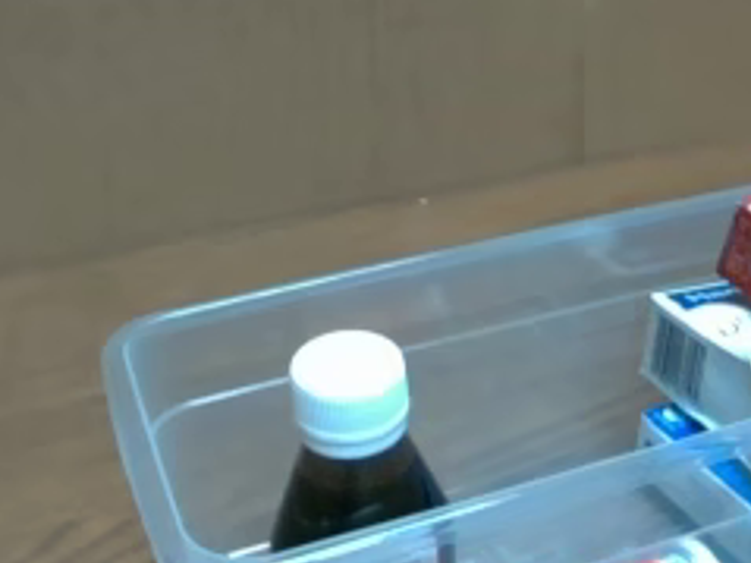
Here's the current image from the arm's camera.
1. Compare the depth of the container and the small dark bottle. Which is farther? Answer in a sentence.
In this photo, of the container and the small dark bottle, the more distant one is the container.
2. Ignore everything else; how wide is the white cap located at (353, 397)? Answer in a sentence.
To grasp the white cap located at (353, 397), the gripper must open about 2.8 centimeters.
